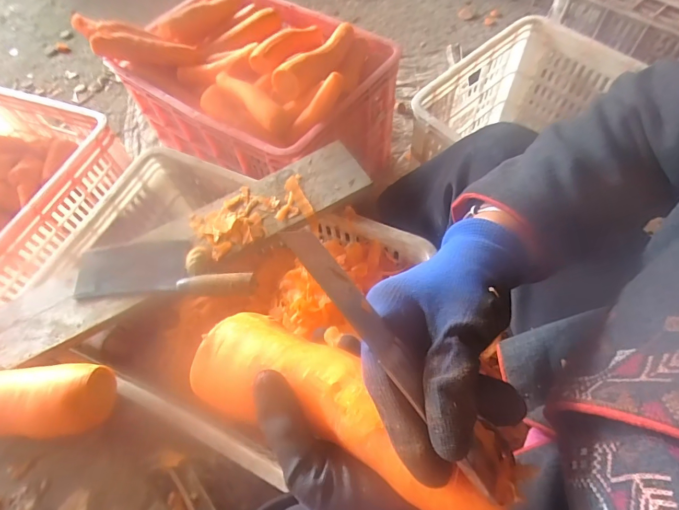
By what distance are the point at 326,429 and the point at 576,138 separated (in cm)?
26.1

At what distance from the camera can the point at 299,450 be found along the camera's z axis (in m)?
0.232

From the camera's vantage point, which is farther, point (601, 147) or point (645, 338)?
point (601, 147)

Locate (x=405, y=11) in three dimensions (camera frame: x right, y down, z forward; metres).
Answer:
(0.213, -0.793, 1.294)

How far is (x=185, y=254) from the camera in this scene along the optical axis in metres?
0.542

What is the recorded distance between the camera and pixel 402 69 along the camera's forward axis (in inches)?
44.89

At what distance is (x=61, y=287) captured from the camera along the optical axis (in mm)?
539

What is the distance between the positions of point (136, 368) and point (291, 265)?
1.174ft

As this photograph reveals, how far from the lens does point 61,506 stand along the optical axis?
42.6 centimetres

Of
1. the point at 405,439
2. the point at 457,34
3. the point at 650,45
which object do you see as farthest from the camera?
the point at 457,34

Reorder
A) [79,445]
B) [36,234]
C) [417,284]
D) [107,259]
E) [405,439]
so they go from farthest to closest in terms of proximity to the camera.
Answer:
[36,234], [107,259], [79,445], [417,284], [405,439]

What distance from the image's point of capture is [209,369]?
0.276 meters

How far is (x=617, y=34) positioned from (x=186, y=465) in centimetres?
107.3

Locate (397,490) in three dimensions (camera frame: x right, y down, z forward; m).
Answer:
(0.033, 0.131, 0.222)

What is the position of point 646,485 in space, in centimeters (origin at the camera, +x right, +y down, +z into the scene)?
(12.0, 9.0, 15.5)

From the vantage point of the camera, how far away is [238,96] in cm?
66.6

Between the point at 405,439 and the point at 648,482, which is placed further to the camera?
the point at 405,439

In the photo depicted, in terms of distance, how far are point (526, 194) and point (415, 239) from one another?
0.289 m

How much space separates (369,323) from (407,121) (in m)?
0.945

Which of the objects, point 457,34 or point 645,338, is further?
point 457,34

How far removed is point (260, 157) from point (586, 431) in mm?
597

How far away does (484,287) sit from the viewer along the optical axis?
218 mm

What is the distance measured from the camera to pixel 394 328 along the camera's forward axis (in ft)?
0.702
